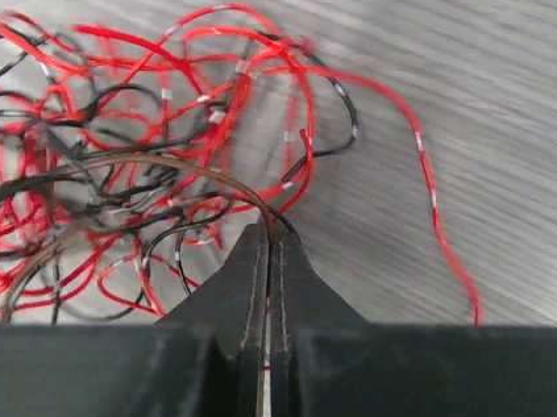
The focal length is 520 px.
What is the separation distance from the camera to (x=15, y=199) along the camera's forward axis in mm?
166

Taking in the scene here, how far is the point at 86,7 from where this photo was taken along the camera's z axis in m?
0.157

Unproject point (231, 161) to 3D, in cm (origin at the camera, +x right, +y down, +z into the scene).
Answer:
(-1.4, -1.4, 15.2)

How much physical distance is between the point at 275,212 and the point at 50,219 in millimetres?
72

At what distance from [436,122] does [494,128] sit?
1.4 cm

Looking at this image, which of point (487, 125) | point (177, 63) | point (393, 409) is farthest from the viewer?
point (177, 63)

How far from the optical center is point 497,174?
12.8cm

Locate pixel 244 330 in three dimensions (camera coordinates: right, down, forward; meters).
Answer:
(-0.005, 0.018, 0.078)

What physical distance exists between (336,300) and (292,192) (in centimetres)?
5.7

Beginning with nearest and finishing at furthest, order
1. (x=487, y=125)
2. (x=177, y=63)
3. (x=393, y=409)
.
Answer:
1. (x=393, y=409)
2. (x=487, y=125)
3. (x=177, y=63)

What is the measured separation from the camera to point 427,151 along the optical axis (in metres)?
0.133

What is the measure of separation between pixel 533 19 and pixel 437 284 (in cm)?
7.0

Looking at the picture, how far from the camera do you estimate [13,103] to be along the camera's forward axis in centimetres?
17.4

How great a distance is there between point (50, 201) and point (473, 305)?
0.419ft

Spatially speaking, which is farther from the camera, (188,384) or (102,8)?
(102,8)

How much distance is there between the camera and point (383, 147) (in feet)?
0.446

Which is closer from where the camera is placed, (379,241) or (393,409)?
(393,409)

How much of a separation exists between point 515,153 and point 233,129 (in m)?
0.076

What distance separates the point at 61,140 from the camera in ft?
0.505

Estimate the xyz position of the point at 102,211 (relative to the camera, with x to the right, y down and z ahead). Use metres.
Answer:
(-0.054, 0.001, 0.159)

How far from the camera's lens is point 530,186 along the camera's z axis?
0.126 meters

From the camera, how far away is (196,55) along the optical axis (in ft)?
0.487
